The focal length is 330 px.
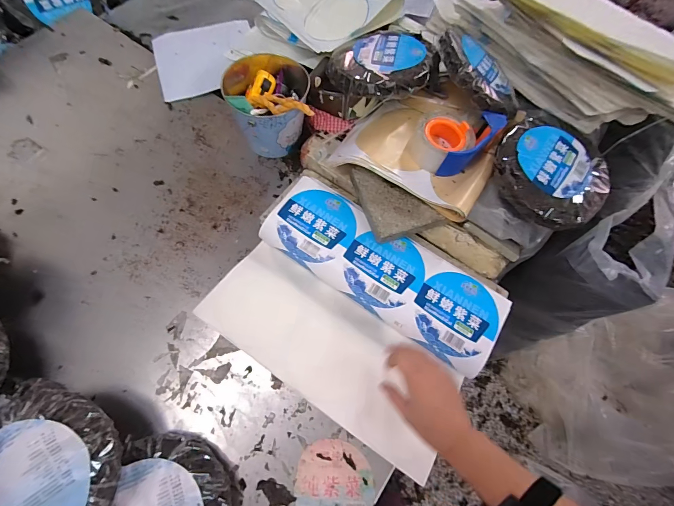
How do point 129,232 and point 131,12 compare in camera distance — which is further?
point 131,12

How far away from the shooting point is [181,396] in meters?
0.521

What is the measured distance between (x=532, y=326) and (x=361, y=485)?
0.621 meters

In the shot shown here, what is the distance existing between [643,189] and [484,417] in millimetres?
904

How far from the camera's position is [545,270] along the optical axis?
708 mm

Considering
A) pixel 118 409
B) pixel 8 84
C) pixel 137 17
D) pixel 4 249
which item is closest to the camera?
pixel 118 409

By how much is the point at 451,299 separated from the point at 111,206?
65.3 cm

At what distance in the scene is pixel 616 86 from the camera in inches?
22.15

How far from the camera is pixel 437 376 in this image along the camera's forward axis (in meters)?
0.426

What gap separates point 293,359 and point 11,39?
3.361 ft

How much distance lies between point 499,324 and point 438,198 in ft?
0.751

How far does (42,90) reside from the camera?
2.412 feet

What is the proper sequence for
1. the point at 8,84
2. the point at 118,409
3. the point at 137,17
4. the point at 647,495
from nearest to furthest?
the point at 118,409 → the point at 8,84 → the point at 137,17 → the point at 647,495

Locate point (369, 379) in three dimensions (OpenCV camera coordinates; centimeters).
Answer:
(5.3, 20.5, 54.1)

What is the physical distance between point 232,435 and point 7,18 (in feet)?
3.760

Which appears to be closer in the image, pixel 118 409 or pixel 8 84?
pixel 118 409

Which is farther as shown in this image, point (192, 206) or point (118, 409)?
point (192, 206)

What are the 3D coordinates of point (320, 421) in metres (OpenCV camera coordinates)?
(-0.026, 0.264, 0.520)

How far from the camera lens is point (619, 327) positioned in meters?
1.169

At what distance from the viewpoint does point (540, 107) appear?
2.224 ft

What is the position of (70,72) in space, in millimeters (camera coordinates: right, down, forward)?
(-616, -417, 756)

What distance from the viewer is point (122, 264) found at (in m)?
0.596

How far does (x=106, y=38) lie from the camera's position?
2.590ft
